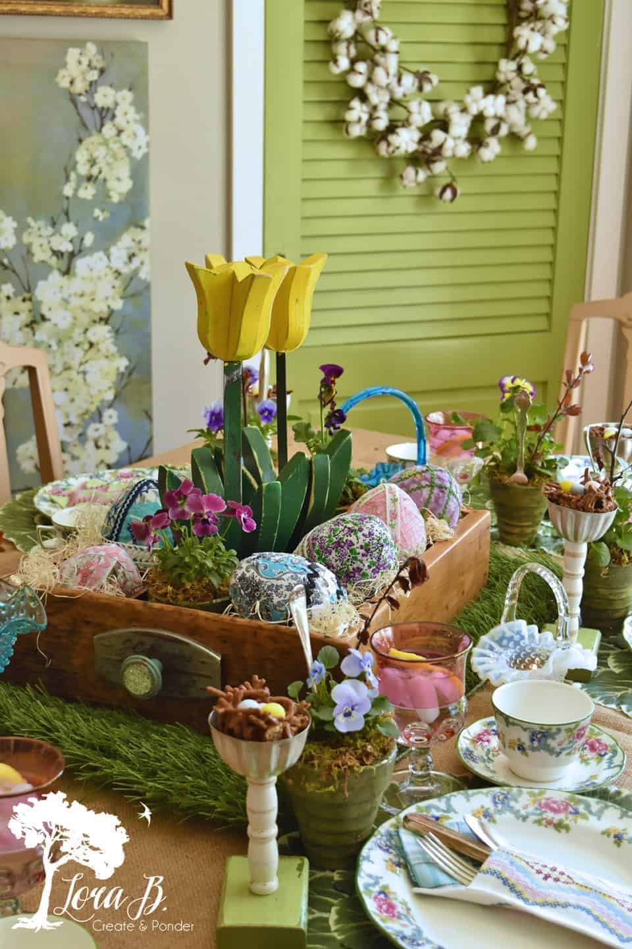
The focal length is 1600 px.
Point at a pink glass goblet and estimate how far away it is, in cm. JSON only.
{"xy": [422, 700], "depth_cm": 134.5}
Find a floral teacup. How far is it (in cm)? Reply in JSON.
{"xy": [541, 726], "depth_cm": 133.8}
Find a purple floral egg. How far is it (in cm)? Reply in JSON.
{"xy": [353, 552], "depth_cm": 150.1}
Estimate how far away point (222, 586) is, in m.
1.49
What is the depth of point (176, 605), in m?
1.47
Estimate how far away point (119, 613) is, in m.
1.47
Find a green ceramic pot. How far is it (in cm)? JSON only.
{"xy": [336, 810], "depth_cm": 126.1}
